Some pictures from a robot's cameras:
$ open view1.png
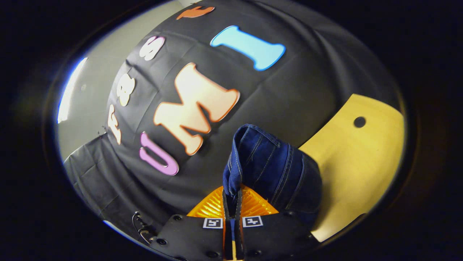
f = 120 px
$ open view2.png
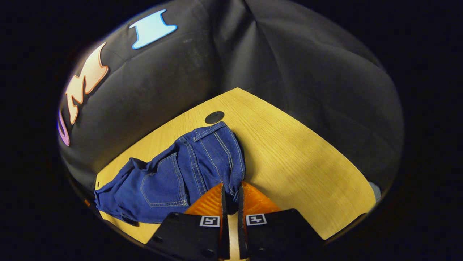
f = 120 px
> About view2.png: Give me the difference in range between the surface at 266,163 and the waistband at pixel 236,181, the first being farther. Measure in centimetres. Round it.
4
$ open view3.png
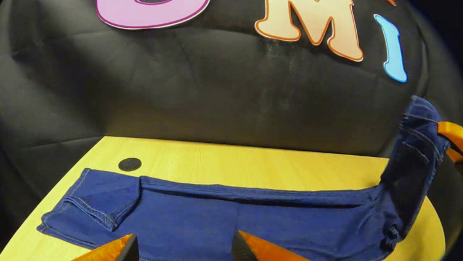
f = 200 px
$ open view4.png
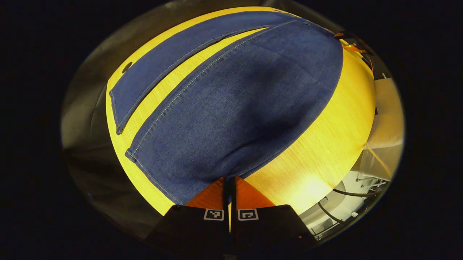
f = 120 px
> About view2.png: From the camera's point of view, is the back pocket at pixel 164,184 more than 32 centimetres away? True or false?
false
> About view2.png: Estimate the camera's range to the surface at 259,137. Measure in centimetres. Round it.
22
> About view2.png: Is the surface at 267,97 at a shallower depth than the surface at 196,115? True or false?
false
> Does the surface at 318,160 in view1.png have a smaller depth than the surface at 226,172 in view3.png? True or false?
true
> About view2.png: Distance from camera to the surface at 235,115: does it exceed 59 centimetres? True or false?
false
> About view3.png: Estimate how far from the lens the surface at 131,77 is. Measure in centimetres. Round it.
42
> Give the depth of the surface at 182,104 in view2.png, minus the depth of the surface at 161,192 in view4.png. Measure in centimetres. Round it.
27
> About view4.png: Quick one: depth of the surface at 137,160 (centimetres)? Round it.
14
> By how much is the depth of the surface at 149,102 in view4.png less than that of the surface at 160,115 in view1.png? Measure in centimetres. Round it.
24
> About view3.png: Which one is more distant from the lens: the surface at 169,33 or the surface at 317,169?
surface at 317,169
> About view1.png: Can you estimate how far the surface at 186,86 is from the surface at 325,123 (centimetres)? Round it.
57
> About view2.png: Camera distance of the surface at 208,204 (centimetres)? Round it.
9
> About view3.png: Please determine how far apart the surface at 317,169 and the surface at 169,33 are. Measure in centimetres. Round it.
52
